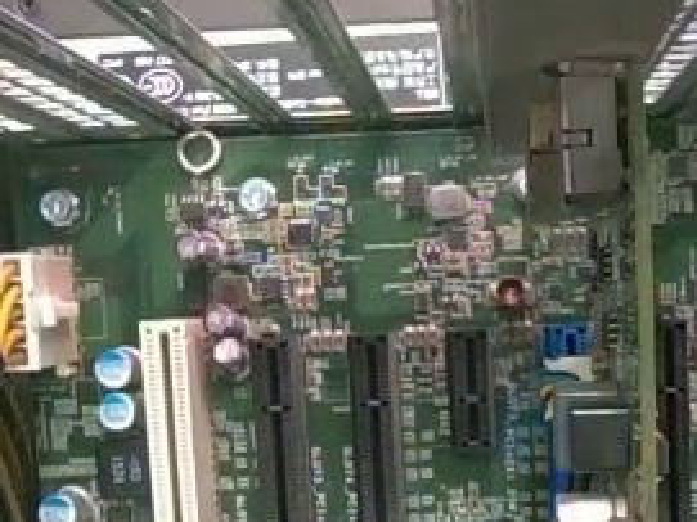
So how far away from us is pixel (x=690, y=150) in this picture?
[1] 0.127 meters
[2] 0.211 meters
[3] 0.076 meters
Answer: 2
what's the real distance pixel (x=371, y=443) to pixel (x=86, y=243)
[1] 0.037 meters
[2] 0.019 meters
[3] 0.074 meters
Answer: 3
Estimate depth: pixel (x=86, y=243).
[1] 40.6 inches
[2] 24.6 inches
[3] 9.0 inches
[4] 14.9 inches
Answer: 3
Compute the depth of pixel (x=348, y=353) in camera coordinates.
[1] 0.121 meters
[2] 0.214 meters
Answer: 2
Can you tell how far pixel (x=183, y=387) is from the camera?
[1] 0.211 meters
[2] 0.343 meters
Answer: 1
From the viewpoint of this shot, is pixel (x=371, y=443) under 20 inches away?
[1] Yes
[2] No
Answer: 1
